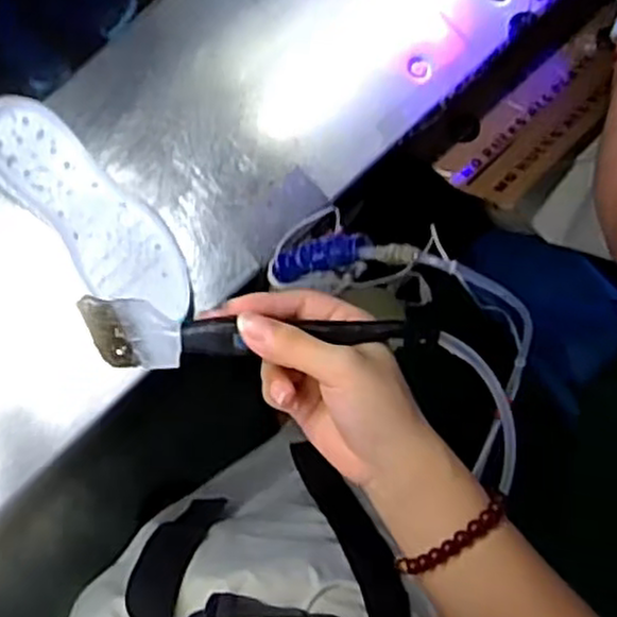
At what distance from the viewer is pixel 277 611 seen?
439mm

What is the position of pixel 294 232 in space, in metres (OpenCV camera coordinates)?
(-0.013, -0.067, 0.696)

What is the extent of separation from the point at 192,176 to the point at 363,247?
199mm

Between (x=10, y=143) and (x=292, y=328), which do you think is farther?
(x=10, y=143)

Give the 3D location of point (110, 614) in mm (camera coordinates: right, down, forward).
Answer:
(-120, 185, 468)

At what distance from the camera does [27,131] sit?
652 millimetres

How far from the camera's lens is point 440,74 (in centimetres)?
74.1

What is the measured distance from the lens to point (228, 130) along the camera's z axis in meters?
0.71

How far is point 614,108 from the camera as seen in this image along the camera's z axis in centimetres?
72.3

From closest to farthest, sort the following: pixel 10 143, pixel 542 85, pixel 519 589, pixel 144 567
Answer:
pixel 519 589
pixel 144 567
pixel 10 143
pixel 542 85

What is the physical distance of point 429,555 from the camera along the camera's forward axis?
38.7 cm

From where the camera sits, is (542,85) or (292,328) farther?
(542,85)

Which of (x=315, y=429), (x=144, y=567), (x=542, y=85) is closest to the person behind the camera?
(x=315, y=429)

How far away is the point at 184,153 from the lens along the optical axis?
0.70m

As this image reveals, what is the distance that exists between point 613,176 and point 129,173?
41.0 centimetres

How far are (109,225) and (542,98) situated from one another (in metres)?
0.48

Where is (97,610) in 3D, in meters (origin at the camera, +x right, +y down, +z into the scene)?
(-0.132, 0.188, 0.481)

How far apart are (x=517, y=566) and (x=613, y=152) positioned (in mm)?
433

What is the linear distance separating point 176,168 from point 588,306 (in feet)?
2.33

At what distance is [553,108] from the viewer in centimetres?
85.1

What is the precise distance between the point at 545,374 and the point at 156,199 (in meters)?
0.81

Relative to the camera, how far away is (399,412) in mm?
382

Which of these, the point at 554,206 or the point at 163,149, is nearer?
the point at 163,149
